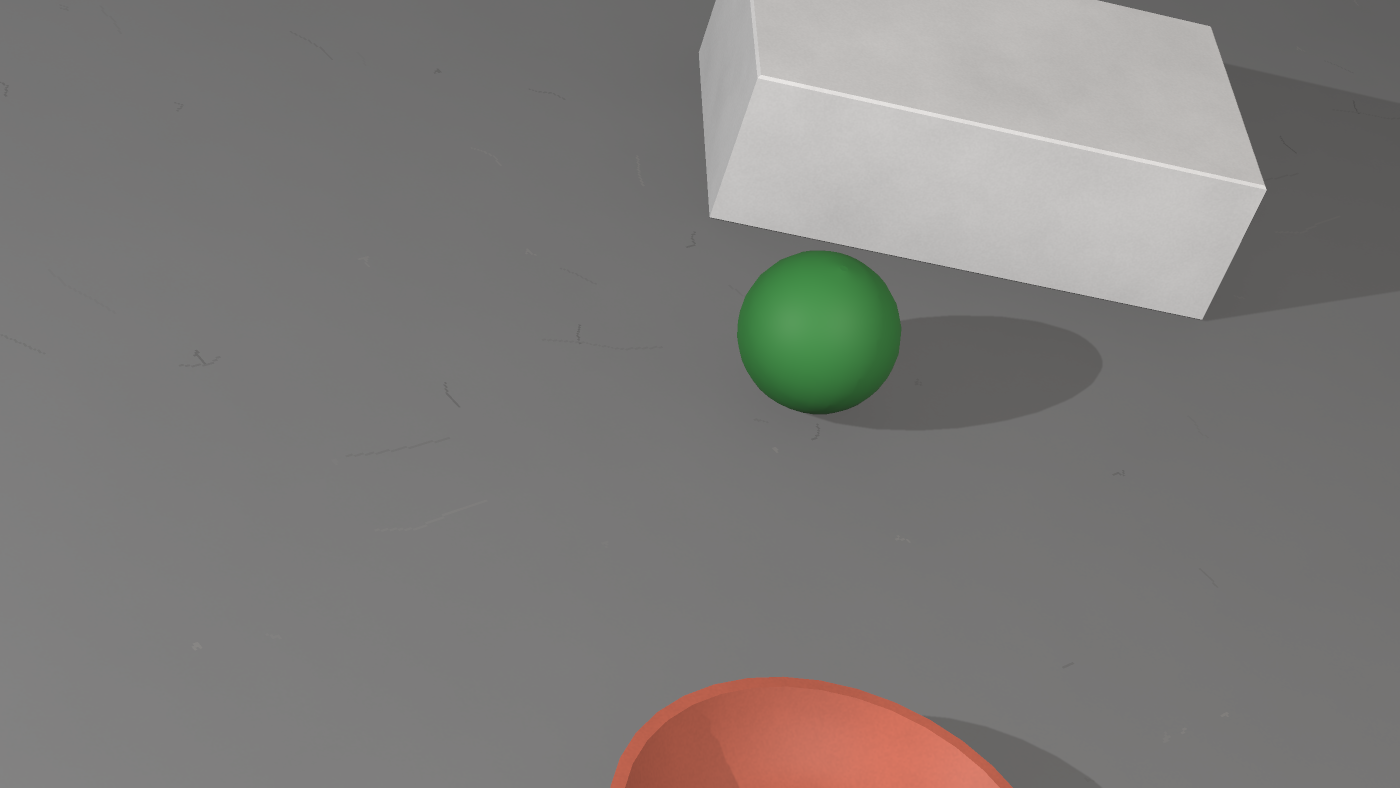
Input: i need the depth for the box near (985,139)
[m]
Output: 0.763 meters from the camera.
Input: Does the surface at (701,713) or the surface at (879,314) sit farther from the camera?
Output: The surface at (879,314) lies farther out.
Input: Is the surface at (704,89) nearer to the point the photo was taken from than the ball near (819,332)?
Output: no
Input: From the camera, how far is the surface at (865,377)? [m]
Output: Somewhere near 0.698 meters.
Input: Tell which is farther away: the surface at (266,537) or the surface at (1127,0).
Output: Looks like the surface at (1127,0).
